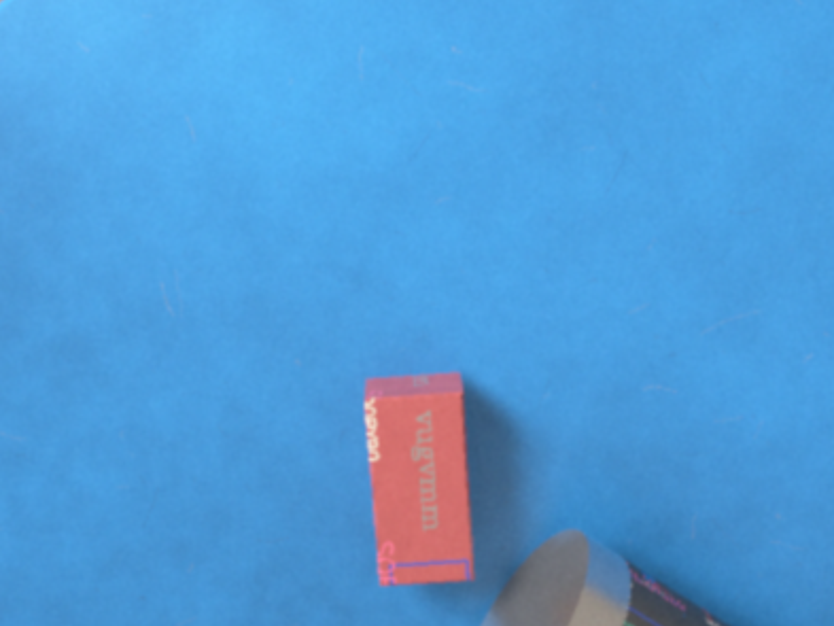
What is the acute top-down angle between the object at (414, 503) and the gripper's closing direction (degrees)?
approximately 85°
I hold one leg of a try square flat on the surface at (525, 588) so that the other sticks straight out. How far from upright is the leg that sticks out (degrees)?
approximately 90°
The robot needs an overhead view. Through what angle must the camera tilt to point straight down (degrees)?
approximately 13°
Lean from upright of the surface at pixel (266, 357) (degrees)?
approximately 90°
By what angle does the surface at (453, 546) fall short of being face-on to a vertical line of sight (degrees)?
approximately 0°
